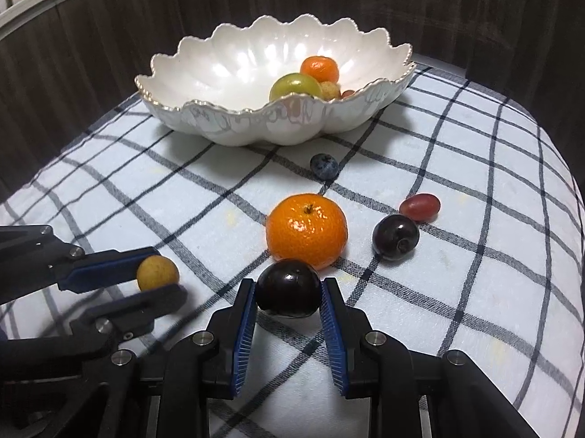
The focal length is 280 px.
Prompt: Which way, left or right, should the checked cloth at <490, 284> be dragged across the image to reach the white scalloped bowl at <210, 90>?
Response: Left.

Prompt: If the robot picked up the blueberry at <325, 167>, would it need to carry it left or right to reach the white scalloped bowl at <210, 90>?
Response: Left.

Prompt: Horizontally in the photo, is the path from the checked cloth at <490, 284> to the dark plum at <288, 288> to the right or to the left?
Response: Left.

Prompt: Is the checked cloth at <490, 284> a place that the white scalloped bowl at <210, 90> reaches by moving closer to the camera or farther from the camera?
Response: Closer.

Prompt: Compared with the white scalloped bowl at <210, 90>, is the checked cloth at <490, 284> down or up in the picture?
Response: Down.

